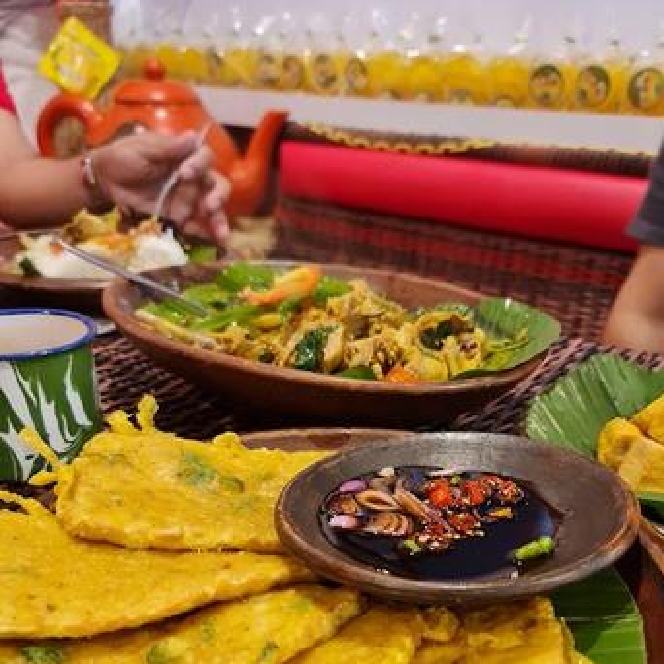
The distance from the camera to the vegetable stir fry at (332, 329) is 70.4 cm.
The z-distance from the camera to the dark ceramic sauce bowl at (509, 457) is 56.9 cm.
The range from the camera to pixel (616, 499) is 53.0 cm.
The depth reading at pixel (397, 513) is 52.6 cm.
